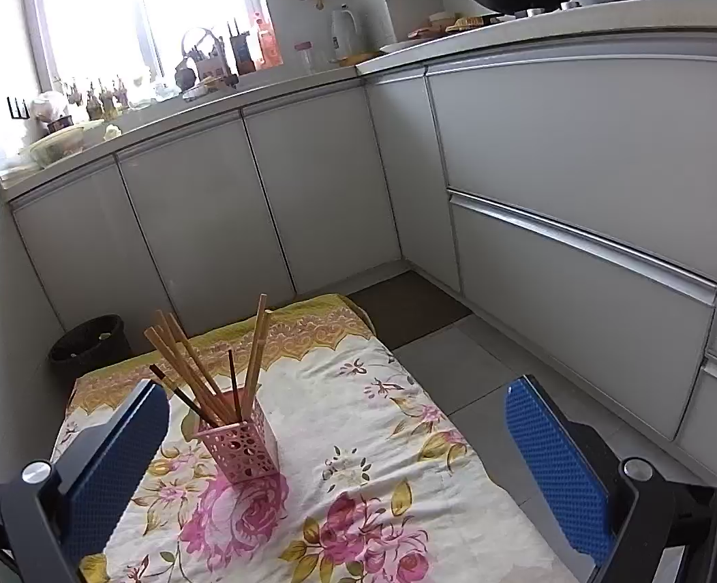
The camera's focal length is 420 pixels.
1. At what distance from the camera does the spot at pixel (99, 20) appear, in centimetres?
133.1 cm.
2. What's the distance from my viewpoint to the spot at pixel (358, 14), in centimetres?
155.3 cm.
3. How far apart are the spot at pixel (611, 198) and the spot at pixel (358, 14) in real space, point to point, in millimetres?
1500 mm.
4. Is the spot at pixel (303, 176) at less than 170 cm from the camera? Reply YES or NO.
YES.
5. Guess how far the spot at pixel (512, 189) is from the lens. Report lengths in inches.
31.6 in.
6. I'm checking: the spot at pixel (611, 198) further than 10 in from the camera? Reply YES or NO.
YES.
